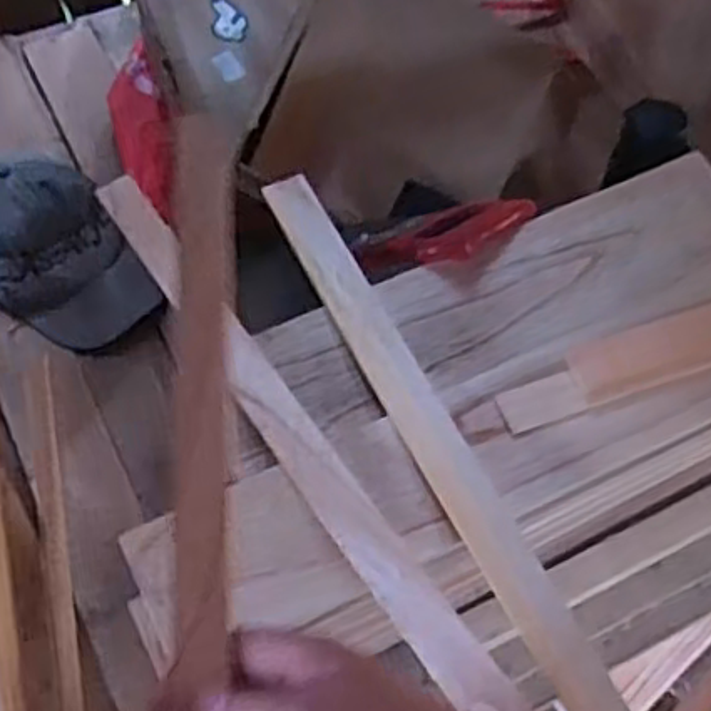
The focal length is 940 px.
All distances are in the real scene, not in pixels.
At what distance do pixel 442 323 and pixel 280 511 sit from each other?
0.201m

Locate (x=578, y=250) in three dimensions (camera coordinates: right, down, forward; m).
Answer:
(0.187, -0.088, 0.786)

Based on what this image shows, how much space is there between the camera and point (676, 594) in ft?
2.894

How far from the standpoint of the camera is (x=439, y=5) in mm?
912

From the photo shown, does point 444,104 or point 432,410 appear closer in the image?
point 432,410

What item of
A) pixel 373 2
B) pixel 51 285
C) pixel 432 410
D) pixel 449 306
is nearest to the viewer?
pixel 432 410

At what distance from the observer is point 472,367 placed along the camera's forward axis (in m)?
0.728

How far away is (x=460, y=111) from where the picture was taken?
94.2 cm

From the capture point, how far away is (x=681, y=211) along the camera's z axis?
794 mm

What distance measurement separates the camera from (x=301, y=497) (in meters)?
0.653

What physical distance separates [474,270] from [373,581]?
29.2cm

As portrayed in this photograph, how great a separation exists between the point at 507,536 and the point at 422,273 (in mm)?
252

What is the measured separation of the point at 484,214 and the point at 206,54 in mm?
391

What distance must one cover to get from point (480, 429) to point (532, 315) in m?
0.119

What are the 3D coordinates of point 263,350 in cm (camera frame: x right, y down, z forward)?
(-6.9, -0.3, 71.8)

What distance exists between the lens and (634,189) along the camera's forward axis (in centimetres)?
81.5

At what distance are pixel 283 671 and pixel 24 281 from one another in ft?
2.281

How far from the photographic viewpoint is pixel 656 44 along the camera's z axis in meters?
1.075

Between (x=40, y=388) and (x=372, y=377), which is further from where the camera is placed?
(x=40, y=388)

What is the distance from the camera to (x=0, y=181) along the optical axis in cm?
99.3

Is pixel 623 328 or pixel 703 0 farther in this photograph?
pixel 703 0

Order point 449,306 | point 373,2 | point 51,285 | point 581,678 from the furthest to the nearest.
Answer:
point 51,285
point 373,2
point 449,306
point 581,678

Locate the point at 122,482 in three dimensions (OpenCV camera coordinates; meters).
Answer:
(-0.220, 0.121, 0.905)
